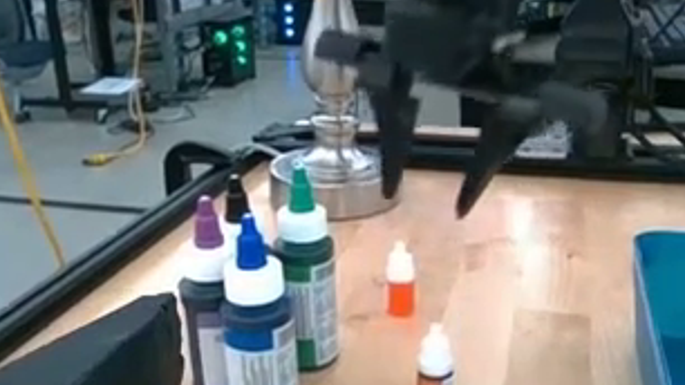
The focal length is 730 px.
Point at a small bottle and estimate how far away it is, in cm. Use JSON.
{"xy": [435, 359], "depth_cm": 38.3}
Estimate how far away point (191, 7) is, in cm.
456.6
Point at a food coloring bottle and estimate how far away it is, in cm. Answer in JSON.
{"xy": [260, 341], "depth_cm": 33.7}
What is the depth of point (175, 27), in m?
3.835
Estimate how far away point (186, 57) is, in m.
4.390
